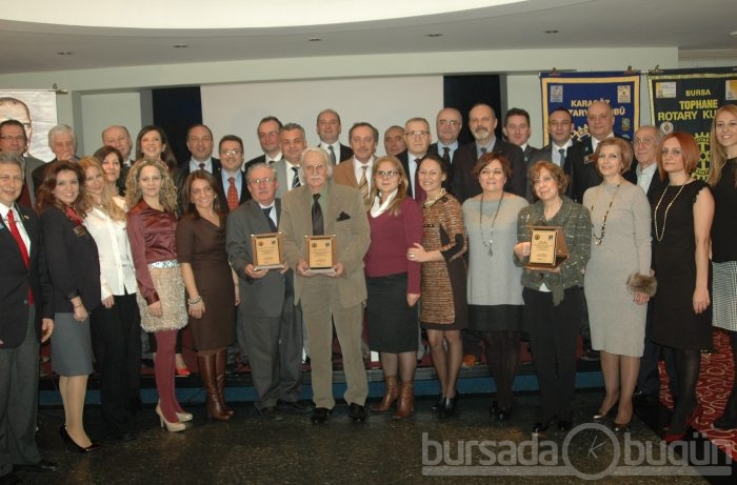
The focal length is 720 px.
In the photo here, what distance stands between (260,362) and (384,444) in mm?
1105

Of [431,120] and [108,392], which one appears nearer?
[108,392]

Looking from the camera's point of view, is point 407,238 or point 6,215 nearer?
point 6,215

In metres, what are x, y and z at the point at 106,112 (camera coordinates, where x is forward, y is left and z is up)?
(10.54, 3.81, 1.90)

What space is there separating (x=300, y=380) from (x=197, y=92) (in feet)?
20.1

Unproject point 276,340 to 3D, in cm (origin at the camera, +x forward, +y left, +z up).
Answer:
(506, 64, -68)

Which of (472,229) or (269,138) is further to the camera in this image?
(269,138)

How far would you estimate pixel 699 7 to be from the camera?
7.10 metres

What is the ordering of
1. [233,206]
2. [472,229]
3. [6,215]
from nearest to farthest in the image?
[6,215], [472,229], [233,206]

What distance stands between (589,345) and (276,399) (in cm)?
252

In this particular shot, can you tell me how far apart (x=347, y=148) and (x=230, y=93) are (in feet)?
14.1

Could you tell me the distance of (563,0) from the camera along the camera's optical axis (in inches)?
259

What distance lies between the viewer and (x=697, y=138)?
8148 millimetres

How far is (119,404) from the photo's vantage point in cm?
476

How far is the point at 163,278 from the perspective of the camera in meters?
4.77

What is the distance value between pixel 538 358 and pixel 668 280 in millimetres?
927

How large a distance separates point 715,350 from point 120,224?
12.9 ft

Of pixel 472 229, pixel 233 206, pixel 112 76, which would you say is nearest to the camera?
pixel 472 229

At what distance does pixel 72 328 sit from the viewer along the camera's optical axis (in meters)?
4.36

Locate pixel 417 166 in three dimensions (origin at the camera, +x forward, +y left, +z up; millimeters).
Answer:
(5695, -385, 596)

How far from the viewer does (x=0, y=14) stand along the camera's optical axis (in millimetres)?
6617

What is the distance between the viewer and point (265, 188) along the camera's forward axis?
499 cm

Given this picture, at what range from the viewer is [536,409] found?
515 centimetres
